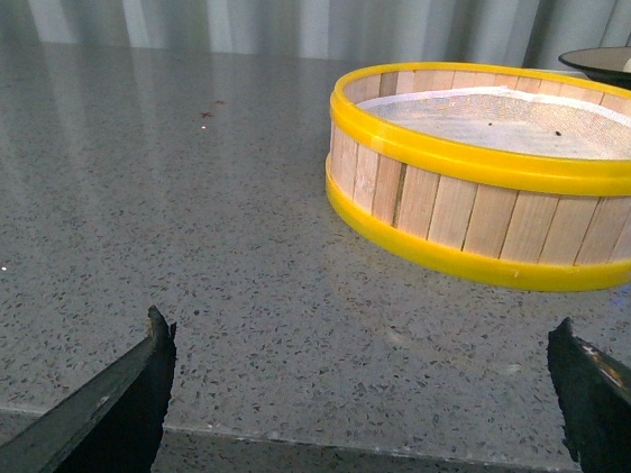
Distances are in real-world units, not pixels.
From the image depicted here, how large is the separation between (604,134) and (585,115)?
0.02m

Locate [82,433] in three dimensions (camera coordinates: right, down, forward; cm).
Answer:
(-3.5, 3.0, 6.6)

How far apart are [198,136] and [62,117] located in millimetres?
145

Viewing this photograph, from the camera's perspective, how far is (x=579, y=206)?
19.9 centimetres

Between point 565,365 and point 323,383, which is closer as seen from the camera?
point 565,365

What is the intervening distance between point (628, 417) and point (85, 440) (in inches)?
3.51

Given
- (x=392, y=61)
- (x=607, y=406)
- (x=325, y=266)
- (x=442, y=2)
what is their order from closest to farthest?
1. (x=607, y=406)
2. (x=325, y=266)
3. (x=442, y=2)
4. (x=392, y=61)

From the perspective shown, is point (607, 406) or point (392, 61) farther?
point (392, 61)

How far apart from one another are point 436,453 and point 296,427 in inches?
1.86

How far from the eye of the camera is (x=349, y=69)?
69.6 centimetres

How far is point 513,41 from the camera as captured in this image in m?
0.70

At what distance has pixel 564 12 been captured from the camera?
69.0 centimetres

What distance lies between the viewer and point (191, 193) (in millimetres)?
300

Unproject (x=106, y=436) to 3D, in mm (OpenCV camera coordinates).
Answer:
(-34, 32, 71)

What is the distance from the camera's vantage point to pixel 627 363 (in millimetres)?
183

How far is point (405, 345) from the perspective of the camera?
187 mm

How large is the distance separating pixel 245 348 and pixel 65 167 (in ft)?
0.77

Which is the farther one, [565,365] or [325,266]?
[325,266]

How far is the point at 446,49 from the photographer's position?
739mm

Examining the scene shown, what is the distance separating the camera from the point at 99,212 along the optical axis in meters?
0.27

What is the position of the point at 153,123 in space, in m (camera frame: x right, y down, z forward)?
(-0.152, -0.106, 0.423)

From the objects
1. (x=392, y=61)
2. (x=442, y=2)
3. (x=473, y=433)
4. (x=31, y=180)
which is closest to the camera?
(x=473, y=433)

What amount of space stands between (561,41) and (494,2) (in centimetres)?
12.6
